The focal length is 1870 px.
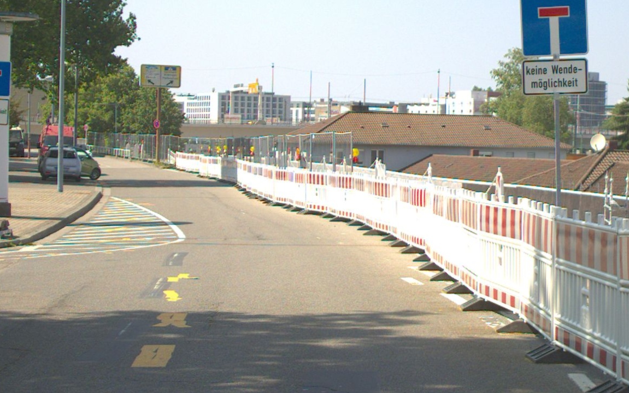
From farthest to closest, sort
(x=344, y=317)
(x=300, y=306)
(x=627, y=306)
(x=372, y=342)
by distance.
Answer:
(x=300, y=306) → (x=344, y=317) → (x=372, y=342) → (x=627, y=306)

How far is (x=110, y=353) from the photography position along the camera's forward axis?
46.8 ft

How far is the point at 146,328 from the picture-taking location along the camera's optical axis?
16.2 metres

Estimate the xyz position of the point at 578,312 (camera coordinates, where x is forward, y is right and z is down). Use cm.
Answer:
(1322, 188, 82)

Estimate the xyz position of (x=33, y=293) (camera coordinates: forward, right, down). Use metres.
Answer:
(20.45, -3.06, 1.04)

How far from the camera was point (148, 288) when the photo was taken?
21.2m

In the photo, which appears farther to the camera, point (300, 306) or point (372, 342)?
point (300, 306)

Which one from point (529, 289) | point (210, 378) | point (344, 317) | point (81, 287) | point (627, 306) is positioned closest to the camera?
point (627, 306)

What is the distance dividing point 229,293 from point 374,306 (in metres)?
2.27

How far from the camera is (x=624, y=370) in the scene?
11.6 meters

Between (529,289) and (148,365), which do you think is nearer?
(148,365)

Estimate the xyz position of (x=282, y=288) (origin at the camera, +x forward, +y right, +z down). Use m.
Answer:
(20.94, -0.36, 1.03)

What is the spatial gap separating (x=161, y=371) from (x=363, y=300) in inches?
250

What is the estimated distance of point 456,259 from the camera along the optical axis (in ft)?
74.3

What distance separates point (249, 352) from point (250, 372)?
1201 millimetres

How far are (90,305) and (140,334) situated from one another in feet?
10.5

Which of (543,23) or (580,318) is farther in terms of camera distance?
(543,23)

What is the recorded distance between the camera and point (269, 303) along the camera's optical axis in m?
18.9

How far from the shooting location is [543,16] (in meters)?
16.8

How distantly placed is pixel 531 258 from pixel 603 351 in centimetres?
389

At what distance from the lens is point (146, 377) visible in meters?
12.7

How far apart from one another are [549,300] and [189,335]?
9.89 feet

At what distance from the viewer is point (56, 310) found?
1810cm
